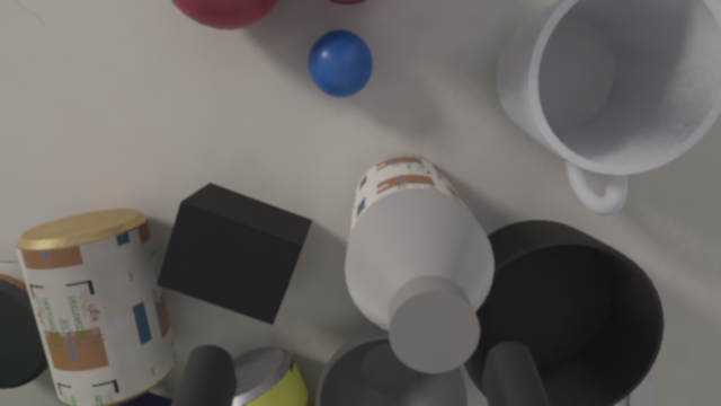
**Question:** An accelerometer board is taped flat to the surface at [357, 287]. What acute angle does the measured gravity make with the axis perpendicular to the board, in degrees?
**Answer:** 62

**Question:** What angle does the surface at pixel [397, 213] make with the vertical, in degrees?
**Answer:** 28

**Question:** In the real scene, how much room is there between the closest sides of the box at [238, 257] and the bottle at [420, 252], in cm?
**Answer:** 3.1

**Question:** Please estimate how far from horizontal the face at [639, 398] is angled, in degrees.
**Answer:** 0

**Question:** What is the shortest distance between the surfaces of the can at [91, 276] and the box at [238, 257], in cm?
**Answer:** 1.0

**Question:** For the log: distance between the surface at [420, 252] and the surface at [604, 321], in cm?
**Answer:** 23.6

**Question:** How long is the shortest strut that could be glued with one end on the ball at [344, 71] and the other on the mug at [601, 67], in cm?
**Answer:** 7.6

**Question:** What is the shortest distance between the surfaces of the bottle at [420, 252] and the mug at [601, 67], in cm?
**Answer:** 4.8

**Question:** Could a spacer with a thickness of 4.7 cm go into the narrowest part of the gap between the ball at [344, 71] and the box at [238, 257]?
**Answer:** Yes.

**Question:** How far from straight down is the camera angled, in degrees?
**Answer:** 14

